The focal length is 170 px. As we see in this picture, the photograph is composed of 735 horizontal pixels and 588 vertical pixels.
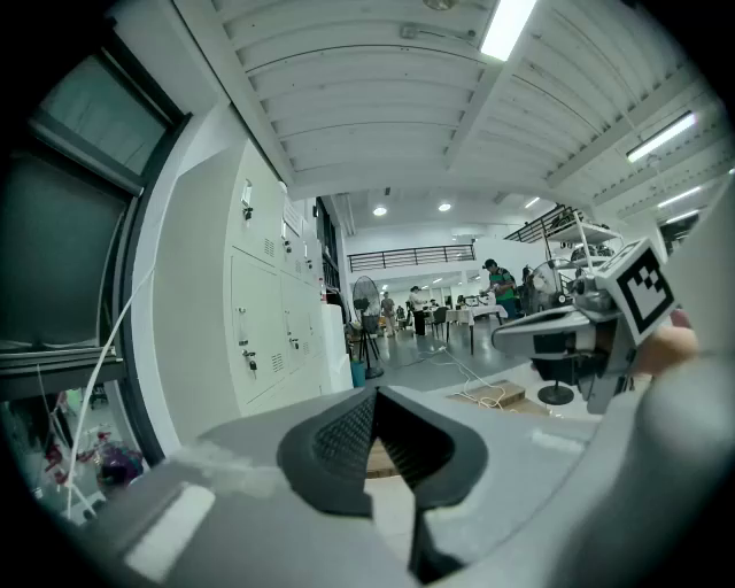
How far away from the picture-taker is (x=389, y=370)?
2.493 metres

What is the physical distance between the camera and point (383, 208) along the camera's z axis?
479.6cm

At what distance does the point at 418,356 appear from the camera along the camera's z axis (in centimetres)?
291.7

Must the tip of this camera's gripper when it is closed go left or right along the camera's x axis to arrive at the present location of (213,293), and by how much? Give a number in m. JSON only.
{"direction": "left", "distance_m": 0.431}

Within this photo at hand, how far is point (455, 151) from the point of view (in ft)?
4.681

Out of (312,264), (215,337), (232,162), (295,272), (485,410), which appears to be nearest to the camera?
(485,410)

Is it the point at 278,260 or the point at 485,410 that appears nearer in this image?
the point at 485,410

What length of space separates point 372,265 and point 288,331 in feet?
14.468

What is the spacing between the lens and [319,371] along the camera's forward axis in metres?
1.013

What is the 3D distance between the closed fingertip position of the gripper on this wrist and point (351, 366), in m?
2.073

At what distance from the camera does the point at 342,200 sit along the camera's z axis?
4.809 m

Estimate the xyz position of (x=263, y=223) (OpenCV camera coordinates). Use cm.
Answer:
(-42.3, -29.3, 58.0)

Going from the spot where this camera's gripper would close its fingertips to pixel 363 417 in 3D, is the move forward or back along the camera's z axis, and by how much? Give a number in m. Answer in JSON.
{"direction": "back", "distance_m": 0.022}

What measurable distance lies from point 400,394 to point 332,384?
1314 millimetres

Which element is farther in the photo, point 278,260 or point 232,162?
point 278,260

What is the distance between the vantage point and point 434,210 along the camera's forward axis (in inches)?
184.41

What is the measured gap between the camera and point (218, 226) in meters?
0.382

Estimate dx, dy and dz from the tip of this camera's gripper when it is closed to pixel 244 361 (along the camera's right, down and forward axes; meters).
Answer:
(-0.367, 0.123, 0.296)

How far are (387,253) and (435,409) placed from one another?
16.726ft

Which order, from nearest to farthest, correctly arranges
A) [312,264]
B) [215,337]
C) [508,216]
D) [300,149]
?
[215,337]
[312,264]
[300,149]
[508,216]

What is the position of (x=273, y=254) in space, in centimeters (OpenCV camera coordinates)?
(-40.9, -18.4, 65.2)

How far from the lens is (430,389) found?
5.877 feet

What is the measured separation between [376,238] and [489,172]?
361.4 cm

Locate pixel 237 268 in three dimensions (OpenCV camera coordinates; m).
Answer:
(-0.396, -0.089, 0.429)

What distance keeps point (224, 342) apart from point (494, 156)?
2.715 metres

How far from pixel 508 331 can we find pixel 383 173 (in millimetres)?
2109

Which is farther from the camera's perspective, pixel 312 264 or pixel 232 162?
pixel 312 264
